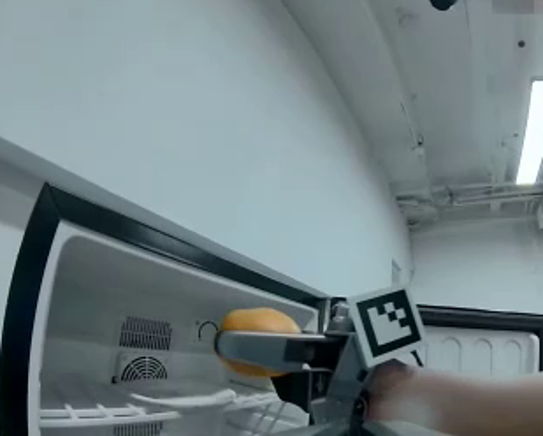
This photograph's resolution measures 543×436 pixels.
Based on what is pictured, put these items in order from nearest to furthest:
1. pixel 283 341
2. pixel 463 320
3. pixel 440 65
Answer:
pixel 283 341 < pixel 463 320 < pixel 440 65

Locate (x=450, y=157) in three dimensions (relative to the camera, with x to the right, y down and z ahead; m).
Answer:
(1.784, -0.725, 2.388)

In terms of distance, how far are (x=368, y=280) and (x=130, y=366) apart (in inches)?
77.22

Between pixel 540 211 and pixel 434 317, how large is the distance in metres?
3.187

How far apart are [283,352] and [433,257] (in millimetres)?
3481

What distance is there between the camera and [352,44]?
1789mm

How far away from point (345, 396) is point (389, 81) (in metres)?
2.276

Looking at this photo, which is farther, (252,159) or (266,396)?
(252,159)

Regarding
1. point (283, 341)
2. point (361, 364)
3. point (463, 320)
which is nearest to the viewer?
point (361, 364)

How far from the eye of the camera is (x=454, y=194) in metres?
2.622

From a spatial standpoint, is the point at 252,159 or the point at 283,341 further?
the point at 252,159

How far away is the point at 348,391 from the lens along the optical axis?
183 mm

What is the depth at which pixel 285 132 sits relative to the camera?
147.9 cm

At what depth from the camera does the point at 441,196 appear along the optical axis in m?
2.689

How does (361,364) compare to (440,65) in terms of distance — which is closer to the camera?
(361,364)

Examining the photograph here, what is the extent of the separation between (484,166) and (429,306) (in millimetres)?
2841

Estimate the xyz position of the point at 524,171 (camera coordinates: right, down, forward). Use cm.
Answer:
(206.2, -54.0, 165.1)

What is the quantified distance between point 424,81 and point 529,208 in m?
2.096

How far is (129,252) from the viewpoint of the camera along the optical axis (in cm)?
24.4

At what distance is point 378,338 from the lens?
195mm

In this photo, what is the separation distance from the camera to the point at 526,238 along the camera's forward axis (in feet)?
7.505

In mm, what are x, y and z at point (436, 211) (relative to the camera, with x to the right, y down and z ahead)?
(2036, -163, 2954)

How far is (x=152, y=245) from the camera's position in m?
0.257
